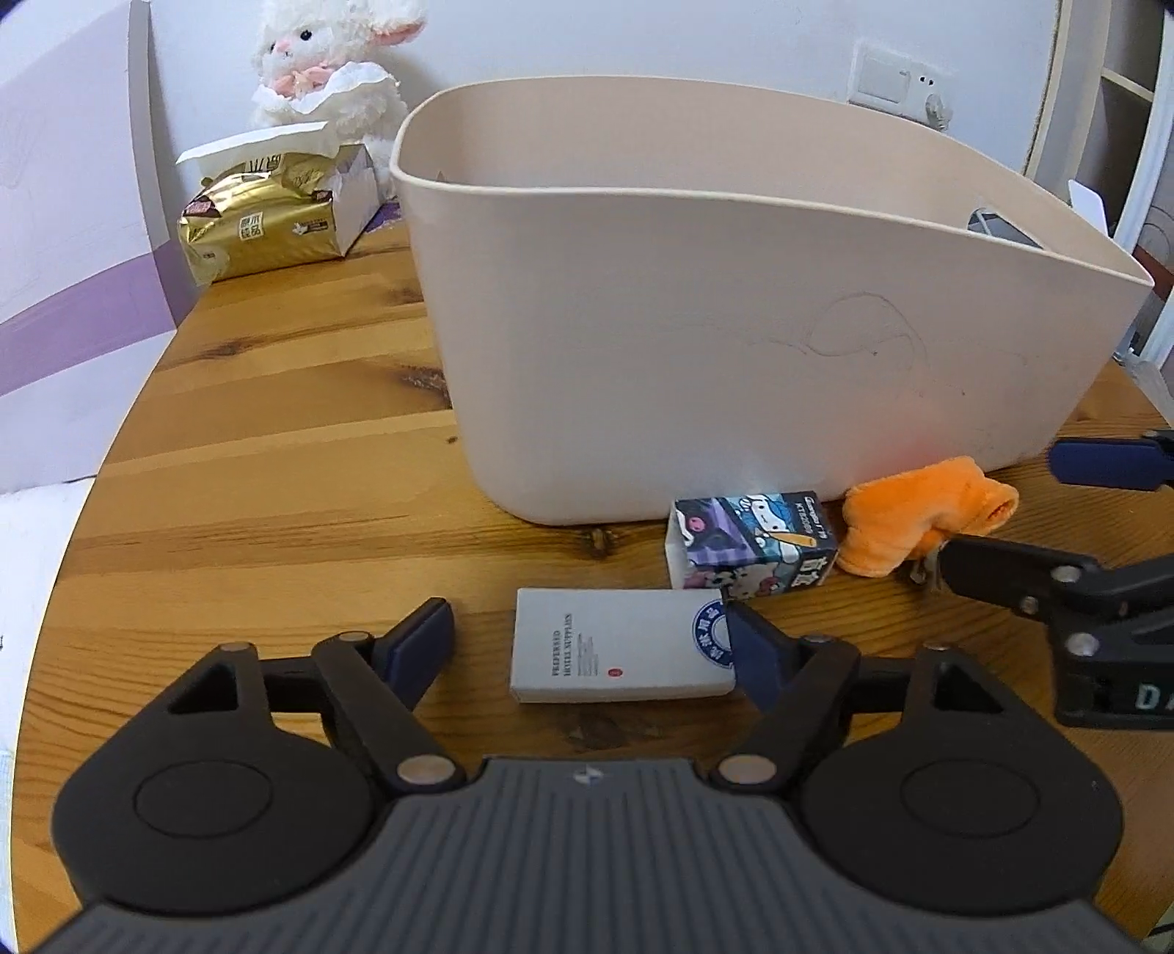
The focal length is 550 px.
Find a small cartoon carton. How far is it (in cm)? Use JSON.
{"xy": [748, 547], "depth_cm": 15.2}
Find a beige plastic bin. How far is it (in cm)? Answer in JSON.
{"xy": [734, 330], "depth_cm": 11.3}
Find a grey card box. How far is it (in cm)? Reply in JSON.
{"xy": [616, 646], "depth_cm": 13.6}
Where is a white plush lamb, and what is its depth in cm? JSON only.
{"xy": [330, 66], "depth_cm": 31.2}
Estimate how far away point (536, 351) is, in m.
0.117
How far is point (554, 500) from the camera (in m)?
0.161
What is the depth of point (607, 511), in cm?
16.5
